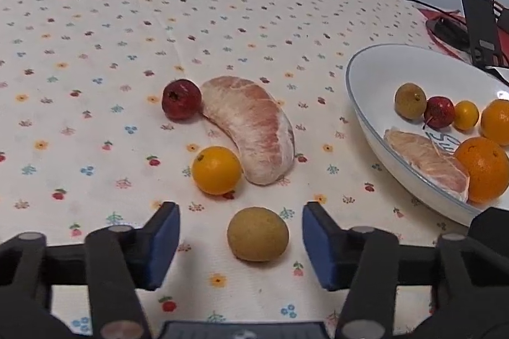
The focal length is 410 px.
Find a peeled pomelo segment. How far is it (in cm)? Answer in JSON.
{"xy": [439, 167], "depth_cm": 21.6}
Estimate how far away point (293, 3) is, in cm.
47.3
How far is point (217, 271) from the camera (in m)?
0.18
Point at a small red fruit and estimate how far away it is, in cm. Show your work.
Pixel: (181, 99)
Endpoints: (181, 79), (181, 120)
Size in pixels = 120 - 79 = 41 px
Physical size ≈ 2.5 cm
Distance from the camera = focal length * physical size / size in pixels = 410 * 2.5 / 41 = 25.0 cm
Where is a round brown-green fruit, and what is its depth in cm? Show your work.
Pixel: (258, 236)
Endpoints: (227, 234), (288, 234)
Size in pixels = 288 - 227 = 61 px
Physical size ≈ 2.8 cm
Distance from the camera = focal length * physical size / size in pixels = 410 * 2.8 / 61 = 18.8 cm
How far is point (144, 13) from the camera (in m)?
0.38
